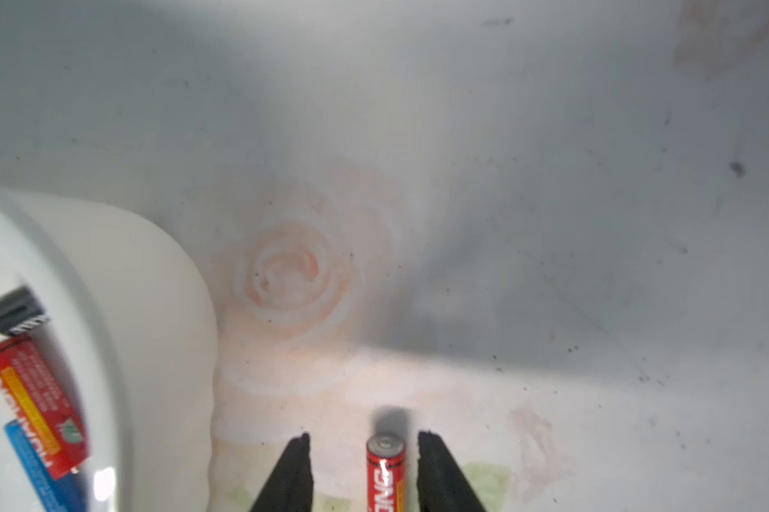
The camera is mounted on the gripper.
(1) Relative to my gripper, is the red battery seen at (384, 491) on the left or the right?
Solution: Right.
(2) Please report the distance between the lens and the red battery seen at (384, 491).
Solution: 11.8 cm.
